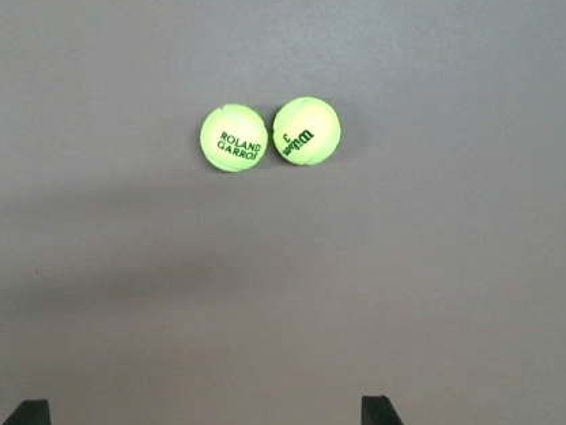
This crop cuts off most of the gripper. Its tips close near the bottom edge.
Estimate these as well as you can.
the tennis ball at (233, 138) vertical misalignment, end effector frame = 0.092 m up.
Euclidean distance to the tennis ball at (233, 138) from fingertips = 0.367 m.
